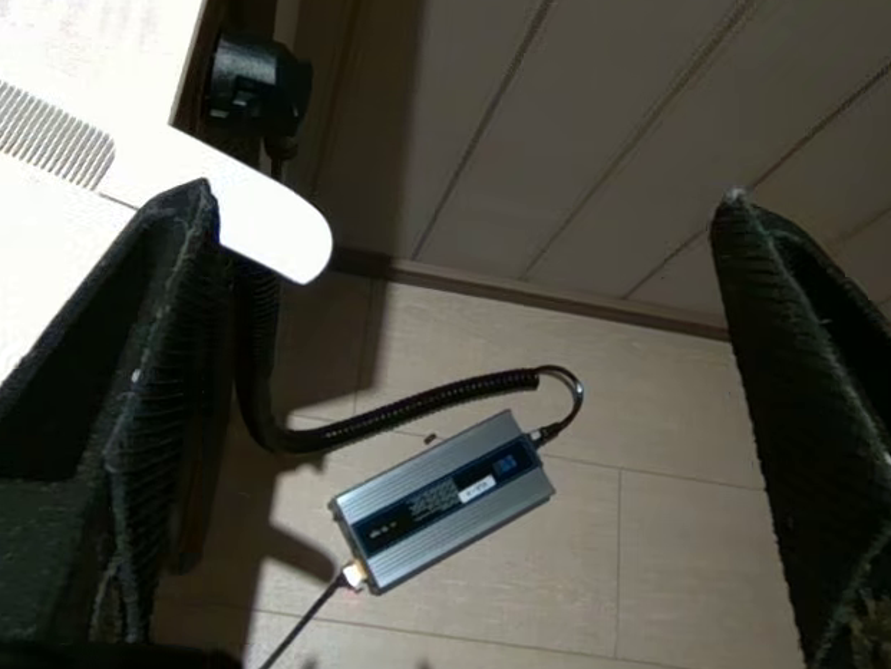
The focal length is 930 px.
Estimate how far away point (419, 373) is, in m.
1.166
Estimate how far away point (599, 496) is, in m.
1.152
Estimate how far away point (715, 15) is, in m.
0.666
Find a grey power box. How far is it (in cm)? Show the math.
Location: (472, 484)
Edge pixels: (353, 547), (535, 452)
Size in pixels = sqrt((535 - 353)^2 + (547 - 452)^2) = 205 px
True size: about 24.4 cm
Depth = focal length * true size / size in pixels = 930 * 24.4 / 205 = 110.7 cm
